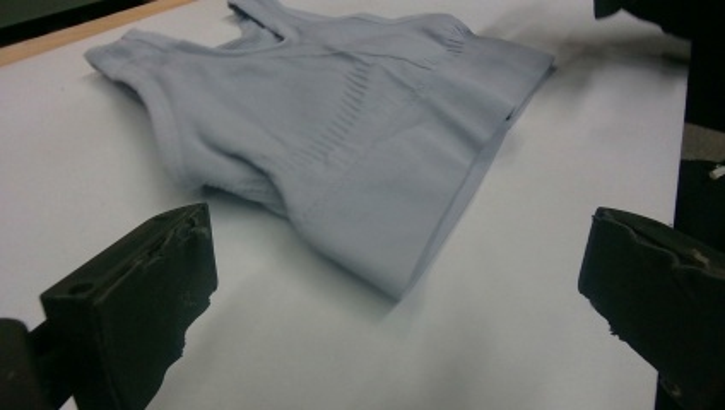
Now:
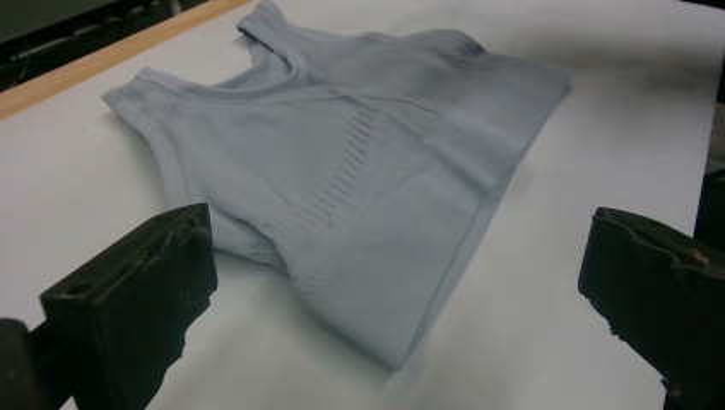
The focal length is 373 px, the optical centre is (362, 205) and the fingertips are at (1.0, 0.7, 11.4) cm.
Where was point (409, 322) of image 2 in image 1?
[409, 255]
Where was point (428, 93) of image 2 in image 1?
[421, 58]
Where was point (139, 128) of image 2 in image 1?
[125, 79]
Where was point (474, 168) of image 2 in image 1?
[469, 122]
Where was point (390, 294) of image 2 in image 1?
[389, 229]
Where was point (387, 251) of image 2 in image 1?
[385, 191]
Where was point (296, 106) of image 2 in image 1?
[292, 61]
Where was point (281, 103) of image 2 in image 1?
[276, 58]
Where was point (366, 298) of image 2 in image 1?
[366, 230]
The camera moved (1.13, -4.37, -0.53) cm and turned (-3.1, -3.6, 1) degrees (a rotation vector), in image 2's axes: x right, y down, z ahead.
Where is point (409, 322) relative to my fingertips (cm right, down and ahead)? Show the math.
Same point in image 1: (409, 255)
Lens distortion: small
Without the rotation = (409, 255) rotated by (3.1, 3.6, -1) degrees = (433, 234)
Disparity in y = 234 - 322 = -88 px
Pixels from centre = 234 - 205 = 29 px
Depth = (focal length · move down - pixels from centre · move ahead) / disparity = (373 · (-4.37) - 29 · (-0.53)) / (-88) = (-1630.01 - (-15.37)) / (-88) = -1614.64 / (-88) = 18.3 cm
Right of the camera = (x - centre x) · depth / focal length = (409 - 362) · 18.3 / 373 = 2.3 cm
Down from the camera = (y - centre y) · depth / focal length = (322 - 205) · 18.3 / 373 = 5.7 cm
Offset = (right, down, depth) - fingertips = (2.3, 5.7, 18.3) - (1.0, 0.7, 11.4) = (1.3, 5.0, 6.9) cm
Between the fingers? no
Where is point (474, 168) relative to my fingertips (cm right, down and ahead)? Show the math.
Same point in image 1: (469, 122)
Lens distortion: small
Without the rotation = (469, 122) rotated by (3.1, 3.6, -1) degrees = (495, 96)
Disparity in y = 96 - 168 = -72 px
Pixels from centre = 96 - 205 = -109 px
Depth = (focal length · move down - pixels from centre · move ahead) / disparity = (373 · (-4.37) - (-109) · (-0.53)) / (-72) = (-1630.01 - 57.77) / (-72) = -1687.78 / (-72) = 23.4 cm
Right of the camera = (x - centre x) · depth / focal length = (474 - 362) · 23.4 / 373 = 7.0 cm
Down from the camera = (y - centre y) · depth / focal length = (168 - 205) · 23.4 / 373 = -2.3 cm
Offset = (right, down, depth) - fingertips = (7.0, -2.3, 23.4) - (1.0, 0.7, 11.4) = (6.0, -3.0, 12.0) cm
Between the fingers? no
